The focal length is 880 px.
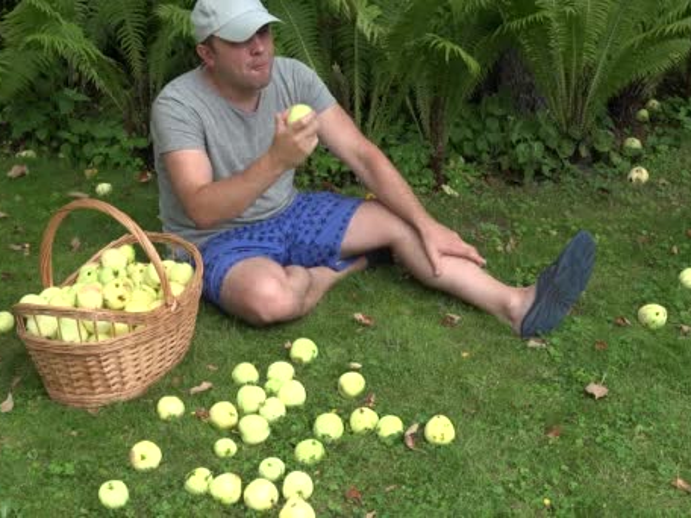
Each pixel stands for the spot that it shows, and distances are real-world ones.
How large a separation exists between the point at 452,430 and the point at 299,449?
62 centimetres

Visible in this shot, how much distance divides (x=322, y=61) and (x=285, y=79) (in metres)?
1.37

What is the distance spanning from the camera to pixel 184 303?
377cm

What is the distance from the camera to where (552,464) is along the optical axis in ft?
11.2

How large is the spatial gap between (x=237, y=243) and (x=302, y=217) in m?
0.42

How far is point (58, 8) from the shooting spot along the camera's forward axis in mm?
5784

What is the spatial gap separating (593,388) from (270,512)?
5.06 ft

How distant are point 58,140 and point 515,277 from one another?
3683 mm

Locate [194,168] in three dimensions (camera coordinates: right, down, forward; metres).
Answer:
(-0.68, -0.41, 4.00)

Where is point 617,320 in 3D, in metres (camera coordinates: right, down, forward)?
(1.39, 0.32, 4.44)

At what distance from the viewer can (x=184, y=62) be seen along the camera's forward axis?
6165 millimetres

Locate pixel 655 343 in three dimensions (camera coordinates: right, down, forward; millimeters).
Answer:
(1508, 410, 4203)

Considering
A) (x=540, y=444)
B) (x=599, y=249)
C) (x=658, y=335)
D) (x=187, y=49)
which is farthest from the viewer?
(x=187, y=49)

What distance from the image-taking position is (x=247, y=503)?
3.19 metres

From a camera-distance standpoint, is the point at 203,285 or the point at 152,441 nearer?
the point at 152,441

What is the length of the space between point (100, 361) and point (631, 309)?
106 inches

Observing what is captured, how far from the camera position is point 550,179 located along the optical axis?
6069 mm

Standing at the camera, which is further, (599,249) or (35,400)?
(599,249)

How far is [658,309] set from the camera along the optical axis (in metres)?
4.35

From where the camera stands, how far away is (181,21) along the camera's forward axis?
514 cm

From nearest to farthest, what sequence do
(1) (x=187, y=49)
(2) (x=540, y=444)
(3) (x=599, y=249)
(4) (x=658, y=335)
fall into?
(2) (x=540, y=444), (4) (x=658, y=335), (3) (x=599, y=249), (1) (x=187, y=49)

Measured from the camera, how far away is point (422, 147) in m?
6.07
